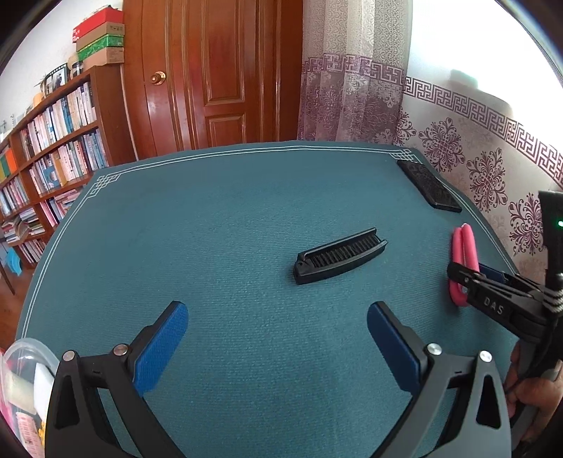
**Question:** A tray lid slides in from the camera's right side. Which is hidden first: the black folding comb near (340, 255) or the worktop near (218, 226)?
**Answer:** the black folding comb

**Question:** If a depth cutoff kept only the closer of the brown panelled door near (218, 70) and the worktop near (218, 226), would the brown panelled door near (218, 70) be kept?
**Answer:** no

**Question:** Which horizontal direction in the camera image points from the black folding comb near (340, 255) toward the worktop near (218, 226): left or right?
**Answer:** left

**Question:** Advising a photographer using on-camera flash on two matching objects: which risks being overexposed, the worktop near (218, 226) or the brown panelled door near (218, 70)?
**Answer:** the worktop

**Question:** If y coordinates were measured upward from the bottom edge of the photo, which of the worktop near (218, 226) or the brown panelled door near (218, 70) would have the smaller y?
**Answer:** the worktop

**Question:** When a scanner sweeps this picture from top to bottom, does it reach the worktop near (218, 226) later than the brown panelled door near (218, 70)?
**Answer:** yes

